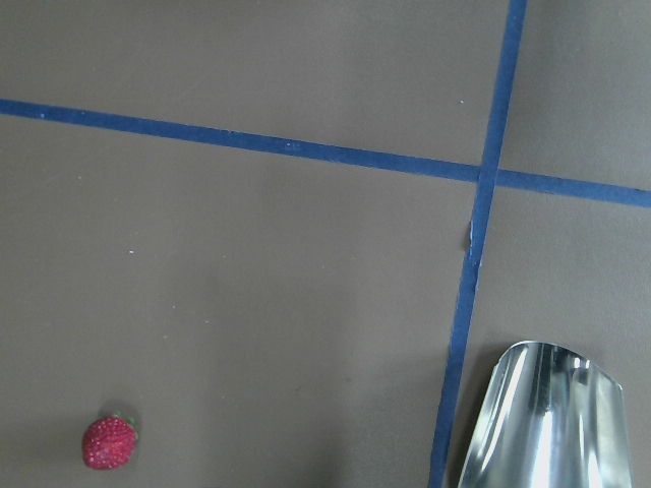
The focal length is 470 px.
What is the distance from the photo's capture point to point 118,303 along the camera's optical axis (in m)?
0.305

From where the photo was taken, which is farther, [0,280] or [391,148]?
[0,280]

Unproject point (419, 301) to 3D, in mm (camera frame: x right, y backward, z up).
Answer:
(57, -287, -36)

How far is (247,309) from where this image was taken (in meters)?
0.297

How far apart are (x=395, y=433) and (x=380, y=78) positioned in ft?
0.716

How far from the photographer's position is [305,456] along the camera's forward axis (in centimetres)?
29.7

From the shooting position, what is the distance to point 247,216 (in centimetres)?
29.5

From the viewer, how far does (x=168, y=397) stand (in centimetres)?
30.4

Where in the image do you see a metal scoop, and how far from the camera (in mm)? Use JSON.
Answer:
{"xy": [545, 417], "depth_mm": 274}

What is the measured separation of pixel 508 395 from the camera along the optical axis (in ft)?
0.910

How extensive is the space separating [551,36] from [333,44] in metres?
0.129

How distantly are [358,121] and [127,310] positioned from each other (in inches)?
7.50

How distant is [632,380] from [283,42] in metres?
0.293

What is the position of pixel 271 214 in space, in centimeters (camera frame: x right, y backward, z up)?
(-3.5, -29.4, 1.8)

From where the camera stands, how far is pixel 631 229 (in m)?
0.275

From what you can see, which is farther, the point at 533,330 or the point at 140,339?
the point at 140,339

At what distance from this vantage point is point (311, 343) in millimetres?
294
